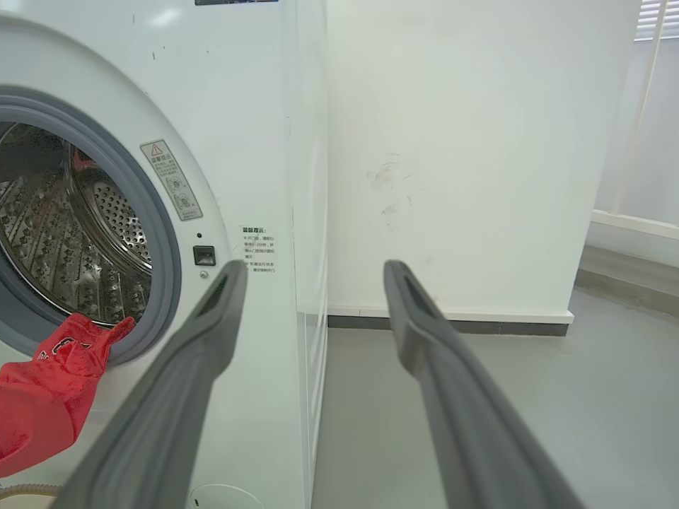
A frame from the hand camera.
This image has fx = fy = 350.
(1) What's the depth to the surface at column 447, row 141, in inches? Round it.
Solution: It's about 34 in away.
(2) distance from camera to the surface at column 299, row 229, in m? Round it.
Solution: About 0.36 m.
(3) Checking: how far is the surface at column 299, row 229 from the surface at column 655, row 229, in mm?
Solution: ~1548 mm
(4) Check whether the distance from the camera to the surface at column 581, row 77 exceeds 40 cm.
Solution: yes
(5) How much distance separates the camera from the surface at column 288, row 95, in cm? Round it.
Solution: Roughly 29 cm from the viewpoint.
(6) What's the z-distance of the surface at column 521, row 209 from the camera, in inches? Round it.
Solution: About 36 in from the camera.
